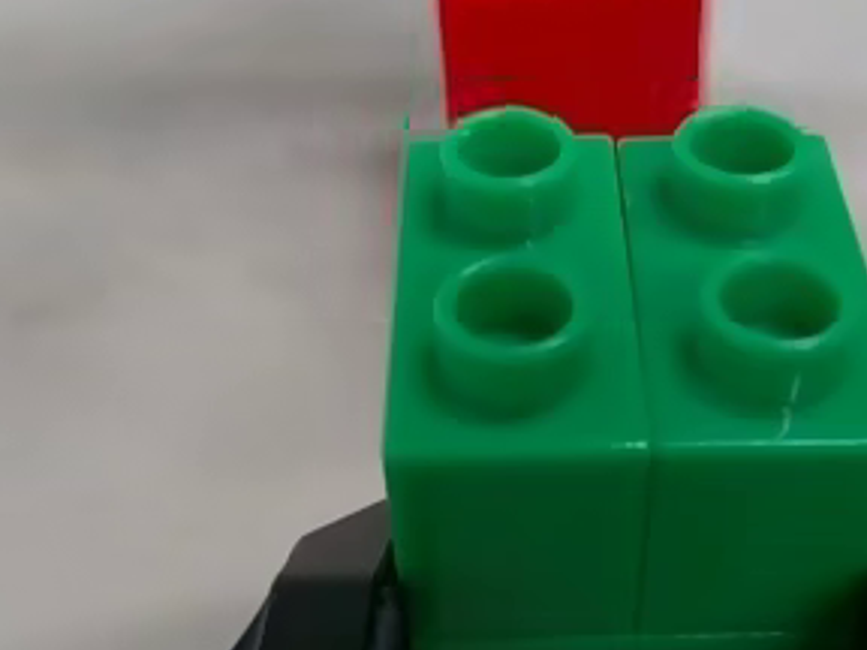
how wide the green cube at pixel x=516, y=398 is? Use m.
0.016
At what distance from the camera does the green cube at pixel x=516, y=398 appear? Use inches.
2.9
